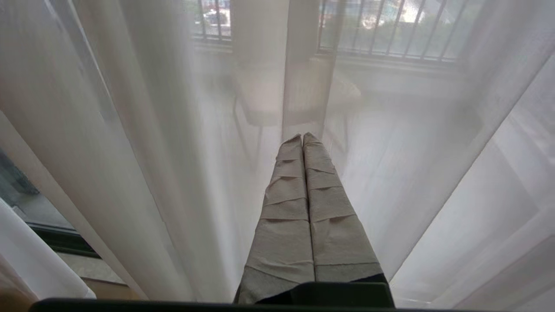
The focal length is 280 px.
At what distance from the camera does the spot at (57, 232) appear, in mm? Approximately 1144 mm.
